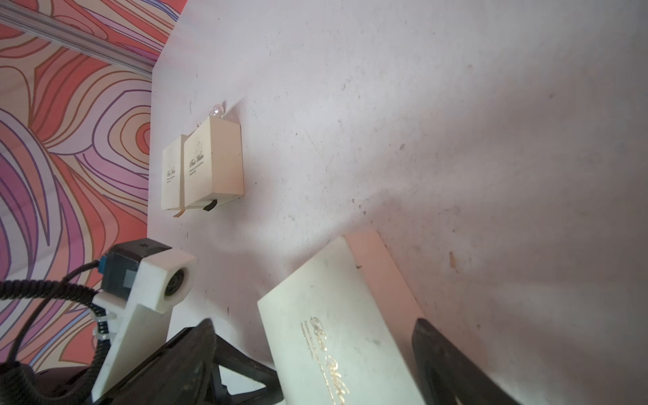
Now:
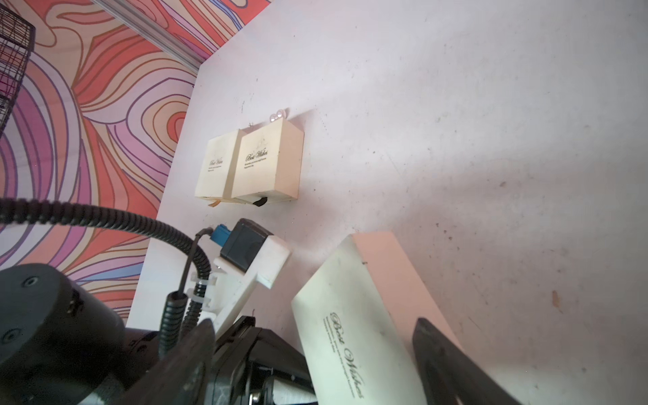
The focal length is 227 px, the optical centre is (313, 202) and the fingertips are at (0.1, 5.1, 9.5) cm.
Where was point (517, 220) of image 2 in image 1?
[416, 184]
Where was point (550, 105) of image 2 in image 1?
[436, 49]
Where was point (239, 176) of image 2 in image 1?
[187, 184]
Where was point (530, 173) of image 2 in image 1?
[423, 130]
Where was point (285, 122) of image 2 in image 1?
[214, 120]
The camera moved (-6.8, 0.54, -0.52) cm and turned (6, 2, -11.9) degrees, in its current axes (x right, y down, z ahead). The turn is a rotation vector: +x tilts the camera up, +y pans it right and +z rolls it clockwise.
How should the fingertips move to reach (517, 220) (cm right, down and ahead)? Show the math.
Same point in image 1: (416, 184)
Lens distortion: small
With the camera's turn undone = (416, 184) rotated by (-6, -2, 11.9) degrees = (406, 228)
Parallax in x = 406 − 517 = -111 px
Pixels from centre = 406 − 313 = 93 px
Depth = (focal length × move right − pixels from centre × move ahead) ÷ parallax = (227 × (-6.8) − 93 × (-0.52)) ÷ (-111) = (-1543.6 − (-48.36)) ÷ (-111) = -1495.24 ÷ (-111) = 13.5 cm
Right of the camera = (x − centre x) × depth ÷ focal length = (517 − 313) × 13.5 ÷ 227 = 12.1 cm
Down from the camera = (y − centre y) × depth ÷ focal length = (220 − 202) × 13.5 ÷ 227 = 1.1 cm
From the fingertips = (right, down, depth) − fingertips = (12.1, 1.1, 13.5) − (0.1, 5.1, 9.5) = (12.0, -4.0, 4.0) cm
Would the fingertips close on that exact spot? no
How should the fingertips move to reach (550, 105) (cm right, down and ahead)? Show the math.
Same point in image 1: (436, 49)
Lens distortion: small
With the camera's turn undone = (436, 49) rotated by (-6, -2, 11.9) degrees = (444, 109)
Parallax in x = 444 − 550 = -106 px
Pixels from centre = 444 − 313 = 131 px
Depth = (focal length × move right − pixels from centre × move ahead) ÷ parallax = (227 × (-6.8) − 131 × (-0.52)) ÷ (-106) = (-1543.6 − (-68.12)) ÷ (-106) = -1475.48 ÷ (-106) = 13.9 cm
Right of the camera ≈ 14.6 cm
Down from the camera ≈ -5.5 cm
From the fingertips = (right, down, depth) − fingertips = (14.6, -5.5, 13.9) − (0.1, 5.1, 9.5) = (14.5, -10.6, 4.4) cm
Would the fingertips close on that exact spot? no
